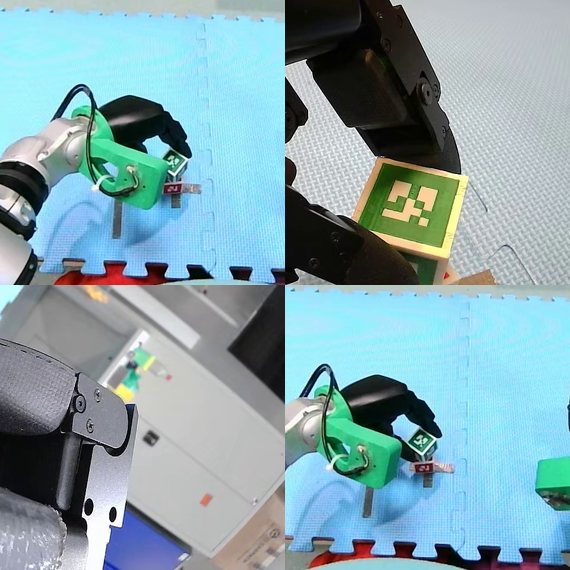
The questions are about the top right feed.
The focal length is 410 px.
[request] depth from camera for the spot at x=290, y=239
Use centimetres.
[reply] About 8.2 centimetres
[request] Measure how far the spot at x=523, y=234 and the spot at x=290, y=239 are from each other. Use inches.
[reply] About 6.2 inches
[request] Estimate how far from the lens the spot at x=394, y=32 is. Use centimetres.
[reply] About 11.0 centimetres
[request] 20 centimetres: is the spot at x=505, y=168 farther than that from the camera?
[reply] Yep
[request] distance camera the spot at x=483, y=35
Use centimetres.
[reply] About 42.9 centimetres
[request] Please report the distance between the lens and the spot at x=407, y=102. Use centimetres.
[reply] About 12.2 centimetres
